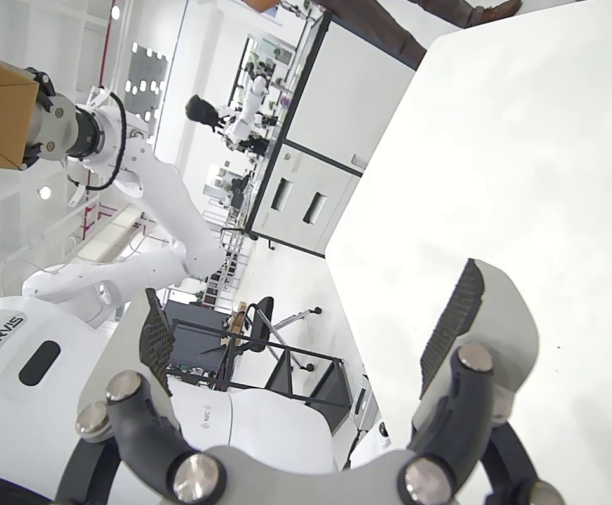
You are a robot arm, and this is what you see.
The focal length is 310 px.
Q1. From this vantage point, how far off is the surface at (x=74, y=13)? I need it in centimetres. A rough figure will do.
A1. Approx. 463 cm.

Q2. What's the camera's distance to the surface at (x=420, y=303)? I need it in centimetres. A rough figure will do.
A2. Approx. 45 cm.

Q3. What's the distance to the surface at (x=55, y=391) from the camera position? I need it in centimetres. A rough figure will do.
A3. Approx. 35 cm.

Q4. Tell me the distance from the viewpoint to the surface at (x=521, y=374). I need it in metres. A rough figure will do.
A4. Approx. 0.07 m.

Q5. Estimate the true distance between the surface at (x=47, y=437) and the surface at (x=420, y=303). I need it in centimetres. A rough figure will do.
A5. Approx. 49 cm.

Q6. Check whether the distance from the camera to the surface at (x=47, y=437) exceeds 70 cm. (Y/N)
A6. N.

